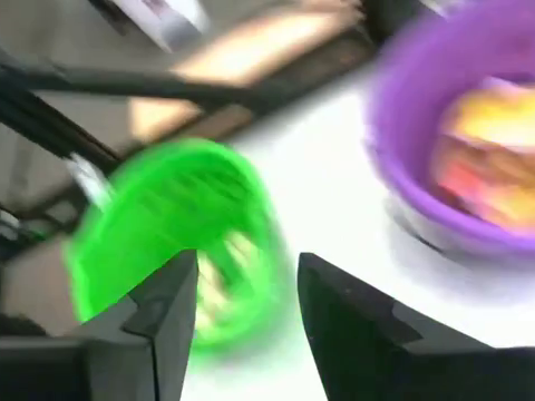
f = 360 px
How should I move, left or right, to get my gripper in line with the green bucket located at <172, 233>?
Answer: left
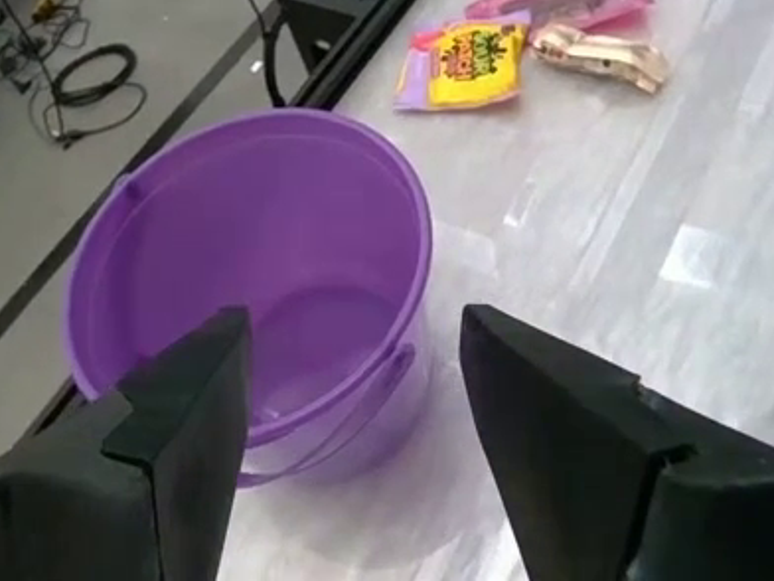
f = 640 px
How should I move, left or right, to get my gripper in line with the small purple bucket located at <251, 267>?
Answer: left
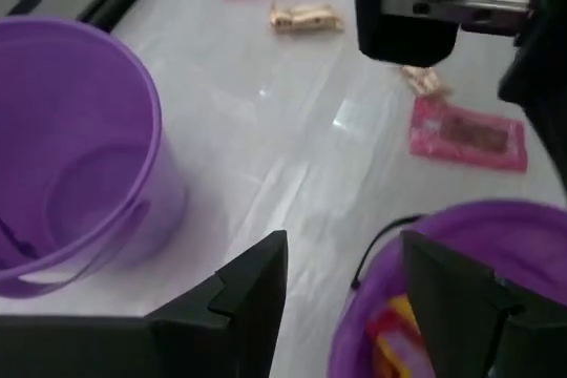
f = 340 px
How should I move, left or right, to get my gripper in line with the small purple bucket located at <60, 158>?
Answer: left
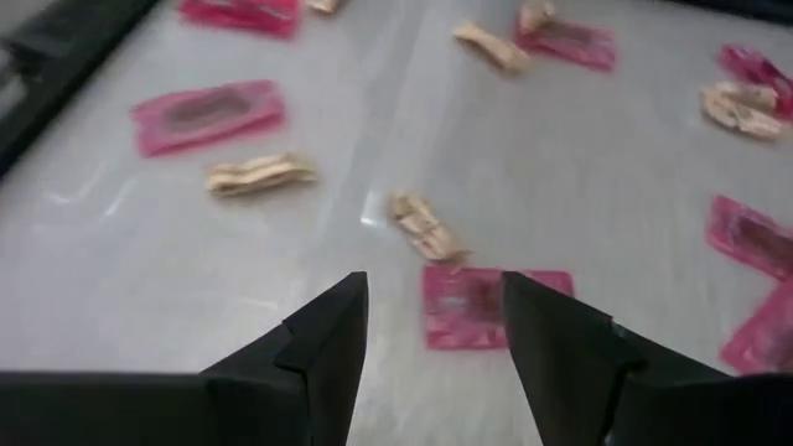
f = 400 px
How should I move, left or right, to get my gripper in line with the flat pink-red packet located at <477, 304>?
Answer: right
